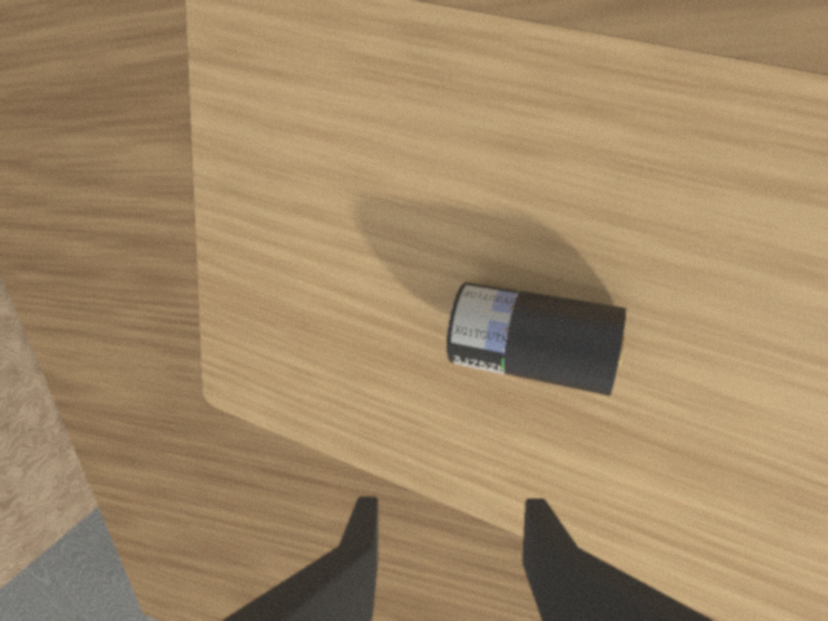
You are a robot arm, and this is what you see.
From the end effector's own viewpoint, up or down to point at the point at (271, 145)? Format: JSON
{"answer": "up"}

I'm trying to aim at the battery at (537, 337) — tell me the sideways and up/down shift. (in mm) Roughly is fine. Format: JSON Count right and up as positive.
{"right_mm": 36, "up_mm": 29}

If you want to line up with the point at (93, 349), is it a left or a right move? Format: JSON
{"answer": "left"}

